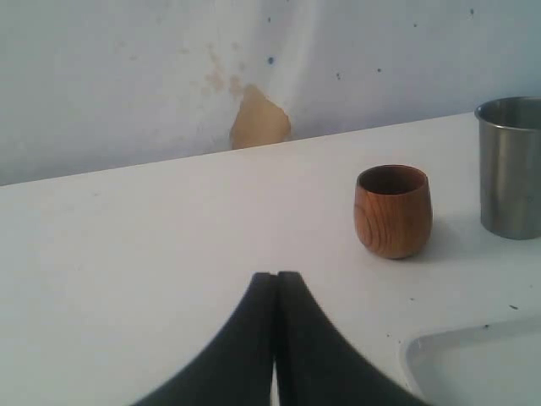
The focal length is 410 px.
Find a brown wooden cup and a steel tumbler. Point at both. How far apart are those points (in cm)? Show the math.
Brown wooden cup: at (393, 212), depth ≈ 37.8 cm
Steel tumbler: at (511, 169), depth ≈ 37.4 cm
Difference in the image plane ≈ 11.0 cm
Depth difference = 37.8 - 37.4 = 0.4 cm
Straight-line distance = √(difference in the image plane² + depth difference²) = √(11.0² + 0.4²) = 11.0 cm
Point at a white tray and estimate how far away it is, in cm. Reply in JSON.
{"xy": [423, 350], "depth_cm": 31.4}
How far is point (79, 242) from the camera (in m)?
0.529
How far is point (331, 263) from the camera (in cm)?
42.3
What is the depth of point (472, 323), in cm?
33.1
